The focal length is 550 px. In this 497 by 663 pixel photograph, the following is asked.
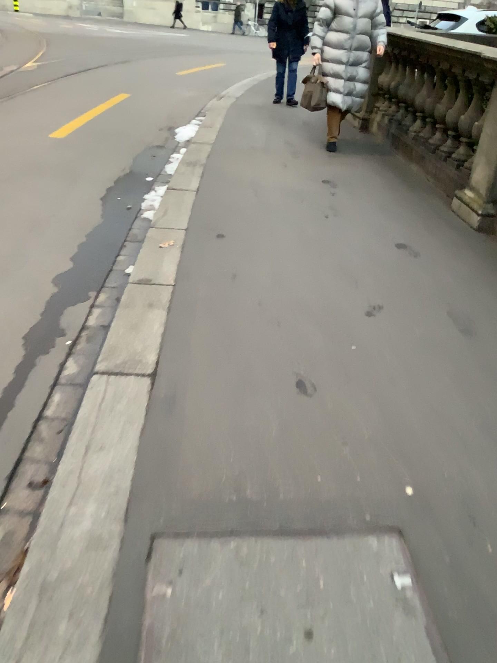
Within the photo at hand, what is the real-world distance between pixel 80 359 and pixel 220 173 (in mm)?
2717

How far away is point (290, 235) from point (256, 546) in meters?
2.34

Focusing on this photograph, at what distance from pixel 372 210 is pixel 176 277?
1.82 meters

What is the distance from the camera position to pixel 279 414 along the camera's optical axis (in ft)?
6.62

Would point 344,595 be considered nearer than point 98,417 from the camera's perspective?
Yes

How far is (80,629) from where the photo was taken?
4.27 feet

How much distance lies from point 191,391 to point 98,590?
0.85m

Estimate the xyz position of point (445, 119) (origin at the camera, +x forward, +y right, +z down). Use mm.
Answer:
(4508, 1631, -1692)

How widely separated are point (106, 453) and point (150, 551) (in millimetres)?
421

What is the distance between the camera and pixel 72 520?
158cm

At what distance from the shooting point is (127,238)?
3.54 m

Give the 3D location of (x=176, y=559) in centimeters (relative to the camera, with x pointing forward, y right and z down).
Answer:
(149, -19, 64)

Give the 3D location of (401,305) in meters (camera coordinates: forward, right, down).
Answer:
(2.81, 0.79, -0.10)

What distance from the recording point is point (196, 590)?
55.5 inches

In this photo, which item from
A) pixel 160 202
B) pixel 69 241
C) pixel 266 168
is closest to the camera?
pixel 69 241

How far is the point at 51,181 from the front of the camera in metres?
4.39

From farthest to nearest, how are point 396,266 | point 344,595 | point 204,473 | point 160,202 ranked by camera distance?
1. point 160,202
2. point 396,266
3. point 204,473
4. point 344,595

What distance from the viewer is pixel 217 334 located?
8.07 feet

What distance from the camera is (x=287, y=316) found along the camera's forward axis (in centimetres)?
263

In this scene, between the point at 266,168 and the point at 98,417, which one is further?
the point at 266,168

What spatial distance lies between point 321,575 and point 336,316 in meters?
1.41

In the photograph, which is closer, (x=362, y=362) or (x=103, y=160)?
(x=362, y=362)

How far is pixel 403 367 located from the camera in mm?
2324
